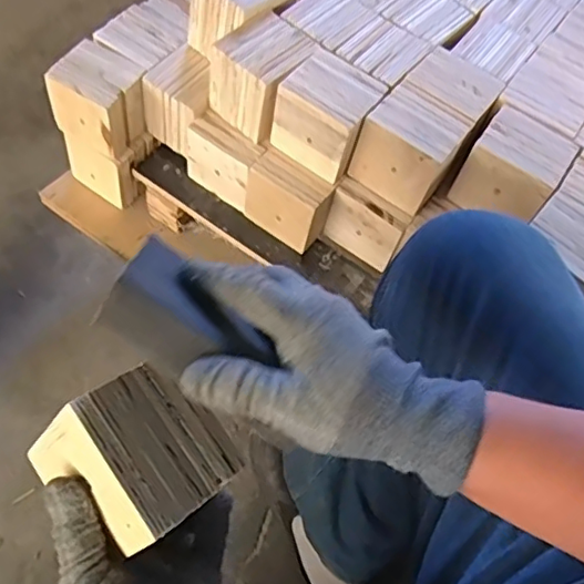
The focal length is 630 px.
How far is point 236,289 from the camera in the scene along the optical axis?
35.7 cm

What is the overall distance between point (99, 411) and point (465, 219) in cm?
34.8

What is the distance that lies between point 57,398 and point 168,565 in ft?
1.732

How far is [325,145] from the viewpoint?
2.205 feet

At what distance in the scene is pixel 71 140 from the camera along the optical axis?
2.627 ft

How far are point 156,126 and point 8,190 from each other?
0.407 meters

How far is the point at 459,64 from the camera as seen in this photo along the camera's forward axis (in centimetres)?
70.9

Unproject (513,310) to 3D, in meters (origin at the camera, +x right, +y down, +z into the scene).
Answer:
(0.170, 0.014, 0.482)

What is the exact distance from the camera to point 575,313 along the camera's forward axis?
49.7 centimetres

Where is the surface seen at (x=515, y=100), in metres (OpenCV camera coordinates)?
(0.245, -0.210, 0.690)

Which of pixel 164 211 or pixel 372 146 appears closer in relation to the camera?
pixel 372 146

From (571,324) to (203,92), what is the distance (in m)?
0.480

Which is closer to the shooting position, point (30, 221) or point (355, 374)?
point (355, 374)

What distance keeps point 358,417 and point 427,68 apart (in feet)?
1.626

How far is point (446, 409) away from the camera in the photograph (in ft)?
1.084

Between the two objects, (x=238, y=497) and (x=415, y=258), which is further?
(x=238, y=497)

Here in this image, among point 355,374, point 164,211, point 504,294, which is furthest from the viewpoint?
point 164,211

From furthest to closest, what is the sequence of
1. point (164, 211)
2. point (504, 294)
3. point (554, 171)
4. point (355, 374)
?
point (164, 211)
point (554, 171)
point (504, 294)
point (355, 374)

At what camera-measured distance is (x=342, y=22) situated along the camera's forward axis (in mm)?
709

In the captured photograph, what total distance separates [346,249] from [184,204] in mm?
212

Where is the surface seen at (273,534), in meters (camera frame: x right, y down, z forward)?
(-0.025, 0.315, 0.810)

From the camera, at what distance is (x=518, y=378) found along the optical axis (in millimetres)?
463

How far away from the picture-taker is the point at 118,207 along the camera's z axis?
0.852 metres
